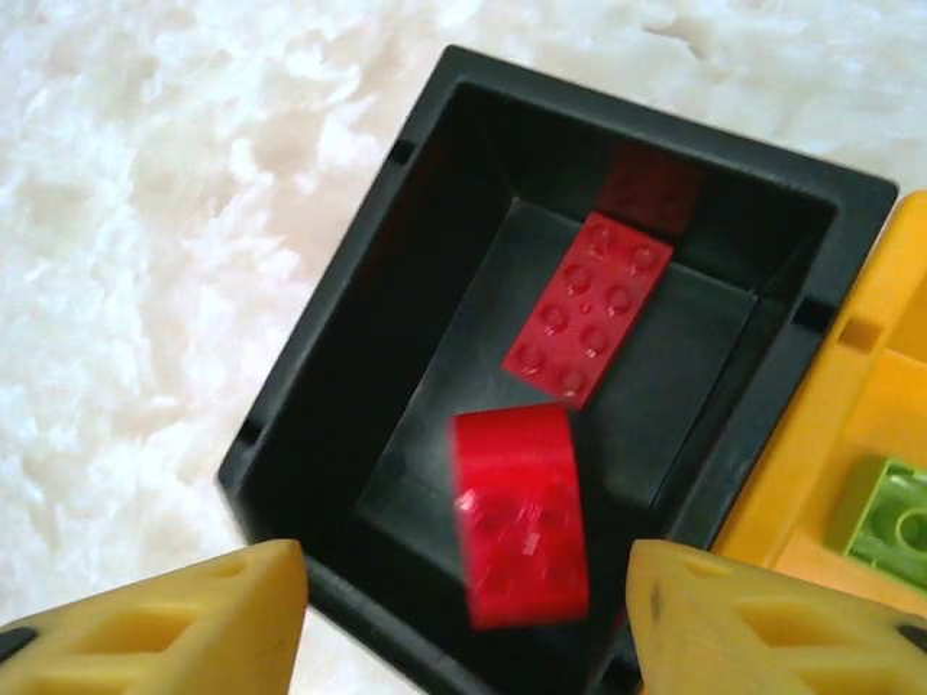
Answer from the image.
Quick one: depth of the wide lime green brick seen at 877,529? Use cm.
16.3
Is the target, the wide lime green brick seen at 877,529, left or right of where the fingers are?
right
